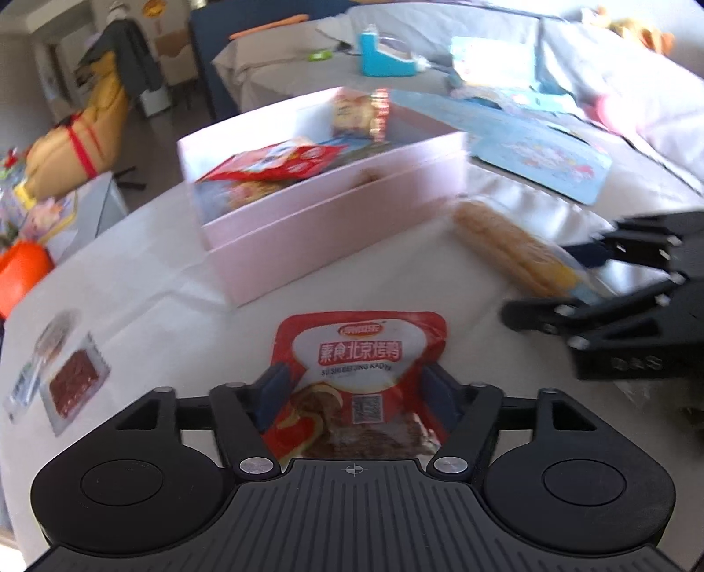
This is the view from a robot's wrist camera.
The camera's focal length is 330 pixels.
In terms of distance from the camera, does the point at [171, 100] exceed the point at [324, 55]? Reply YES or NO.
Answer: YES.
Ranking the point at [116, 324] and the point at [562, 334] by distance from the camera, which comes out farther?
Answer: The point at [116, 324].
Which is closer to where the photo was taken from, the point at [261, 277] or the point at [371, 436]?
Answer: The point at [371, 436].
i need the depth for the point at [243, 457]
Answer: 63 millimeters.
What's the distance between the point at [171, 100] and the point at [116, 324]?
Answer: 3757 millimeters.
